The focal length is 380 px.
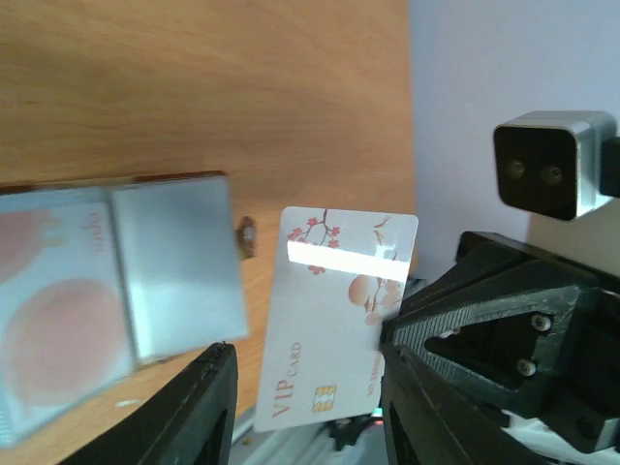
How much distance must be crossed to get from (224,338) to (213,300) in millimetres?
22

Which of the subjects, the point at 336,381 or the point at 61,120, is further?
the point at 61,120

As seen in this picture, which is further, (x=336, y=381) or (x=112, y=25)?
(x=112, y=25)

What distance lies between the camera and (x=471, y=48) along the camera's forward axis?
2.044ft

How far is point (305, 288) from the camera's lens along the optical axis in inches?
5.19

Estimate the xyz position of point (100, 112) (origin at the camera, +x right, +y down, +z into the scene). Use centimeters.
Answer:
(-10.2, -5.8, 18.6)

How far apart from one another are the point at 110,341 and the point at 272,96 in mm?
217

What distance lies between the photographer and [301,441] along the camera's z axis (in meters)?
0.35

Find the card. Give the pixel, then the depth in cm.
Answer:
(334,321), 14.0 cm

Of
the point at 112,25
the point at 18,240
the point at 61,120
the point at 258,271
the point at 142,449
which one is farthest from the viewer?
the point at 258,271

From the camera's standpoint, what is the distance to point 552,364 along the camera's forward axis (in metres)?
0.15

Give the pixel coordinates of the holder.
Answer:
(117, 281)

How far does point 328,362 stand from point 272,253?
0.17 metres

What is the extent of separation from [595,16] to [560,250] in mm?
568

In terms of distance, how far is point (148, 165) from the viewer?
0.21 meters

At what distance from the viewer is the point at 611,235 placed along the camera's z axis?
0.513 feet

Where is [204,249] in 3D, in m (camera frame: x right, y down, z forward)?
(-0.056, 0.011, 0.208)

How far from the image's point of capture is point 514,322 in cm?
16.1

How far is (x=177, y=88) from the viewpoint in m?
0.23
